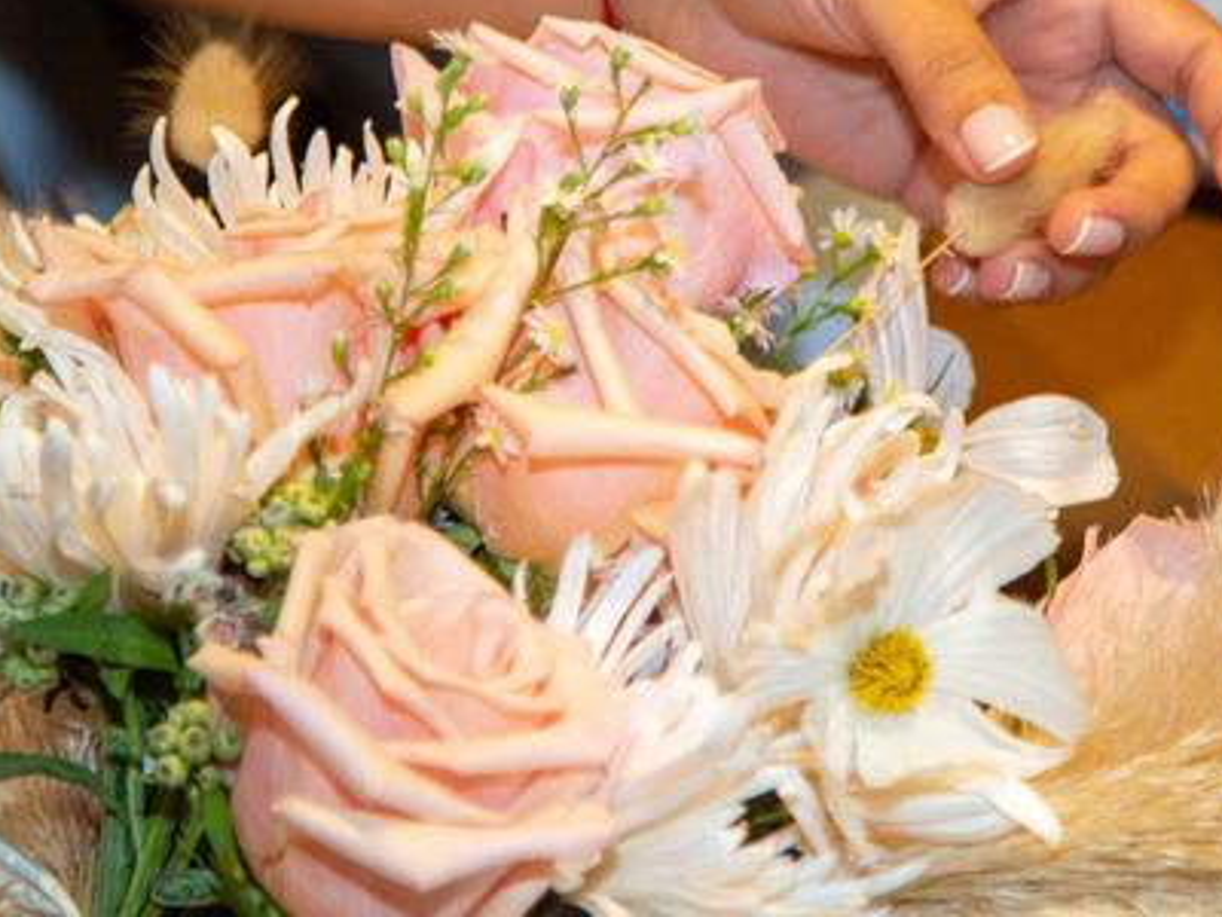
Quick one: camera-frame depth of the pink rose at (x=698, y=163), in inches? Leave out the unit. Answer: 26.0
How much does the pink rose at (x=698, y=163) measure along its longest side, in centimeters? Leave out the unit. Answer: 8.1
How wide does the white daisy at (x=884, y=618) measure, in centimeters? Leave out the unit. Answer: 7.8
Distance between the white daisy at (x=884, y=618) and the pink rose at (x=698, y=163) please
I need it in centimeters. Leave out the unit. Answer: 10.2
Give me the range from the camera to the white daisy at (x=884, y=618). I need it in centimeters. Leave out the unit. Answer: 60.2
